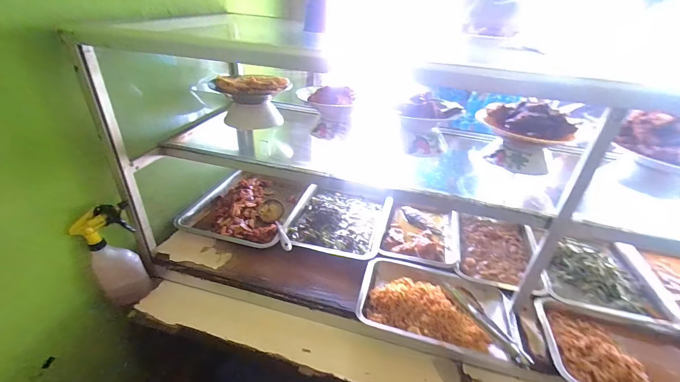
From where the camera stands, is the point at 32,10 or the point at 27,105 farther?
the point at 27,105

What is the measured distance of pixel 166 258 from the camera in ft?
2.587

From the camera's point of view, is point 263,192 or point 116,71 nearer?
point 116,71

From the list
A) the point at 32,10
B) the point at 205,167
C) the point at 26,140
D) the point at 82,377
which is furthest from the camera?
the point at 205,167

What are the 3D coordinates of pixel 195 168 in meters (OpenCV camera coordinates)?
(-0.431, -0.066, 0.961)

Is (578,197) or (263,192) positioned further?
(263,192)

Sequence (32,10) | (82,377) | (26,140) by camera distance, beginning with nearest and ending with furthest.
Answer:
(32,10)
(26,140)
(82,377)

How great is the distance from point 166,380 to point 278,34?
989 mm

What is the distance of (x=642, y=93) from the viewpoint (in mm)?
652

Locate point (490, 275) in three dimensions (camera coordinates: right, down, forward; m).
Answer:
(0.357, 0.201, 0.763)

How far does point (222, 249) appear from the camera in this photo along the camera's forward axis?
2.610ft

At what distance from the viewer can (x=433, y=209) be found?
40.08 inches

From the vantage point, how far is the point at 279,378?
24.55 inches

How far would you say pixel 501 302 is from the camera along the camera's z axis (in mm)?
682

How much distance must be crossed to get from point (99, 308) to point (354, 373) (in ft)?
1.823

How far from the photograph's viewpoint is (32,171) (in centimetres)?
60.5

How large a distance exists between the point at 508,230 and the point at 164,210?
38.72 inches

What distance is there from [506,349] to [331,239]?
44.2 cm

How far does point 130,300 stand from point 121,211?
206mm

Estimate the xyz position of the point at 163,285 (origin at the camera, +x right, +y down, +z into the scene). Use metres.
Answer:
(-0.413, 0.222, 0.756)

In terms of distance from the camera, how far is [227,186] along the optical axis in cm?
100.8

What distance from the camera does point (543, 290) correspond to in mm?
701

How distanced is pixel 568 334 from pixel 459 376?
0.743 feet
